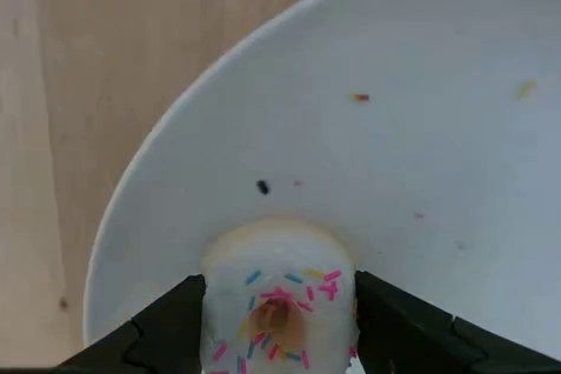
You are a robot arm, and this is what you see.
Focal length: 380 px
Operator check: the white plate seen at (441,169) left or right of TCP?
right
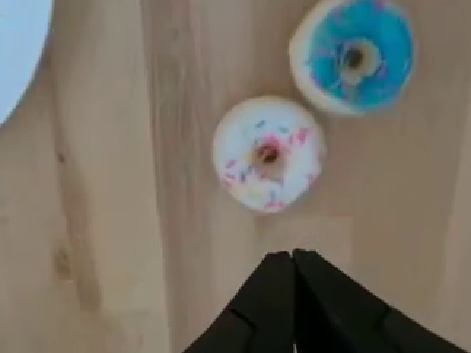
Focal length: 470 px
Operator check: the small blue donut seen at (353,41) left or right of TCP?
right
